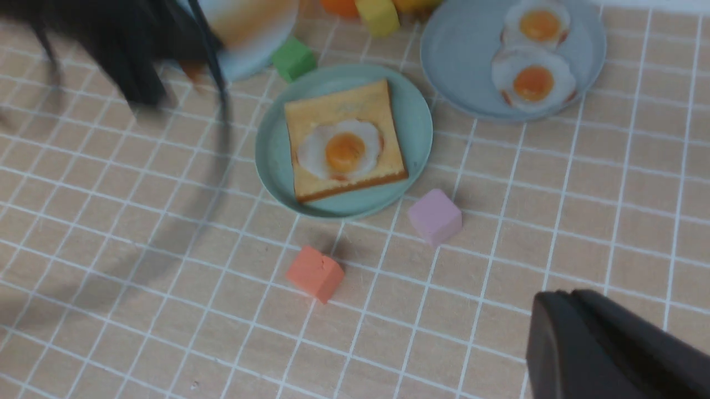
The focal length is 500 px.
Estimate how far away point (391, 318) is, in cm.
44.8
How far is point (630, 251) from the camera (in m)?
0.436
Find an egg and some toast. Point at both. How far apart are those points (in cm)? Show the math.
Egg: pixel (339, 151), depth ≈ 49.8 cm
Toast: pixel (361, 103), depth ≈ 52.9 cm
Offset in the image plane ≈ 5.8 cm
Depth offset = 52.9 - 49.8 = 3.1 cm
Straight-line distance = √(offset in the image plane² + depth offset²) = √(5.8² + 3.1²) = 6.6 cm
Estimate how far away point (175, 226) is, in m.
0.527
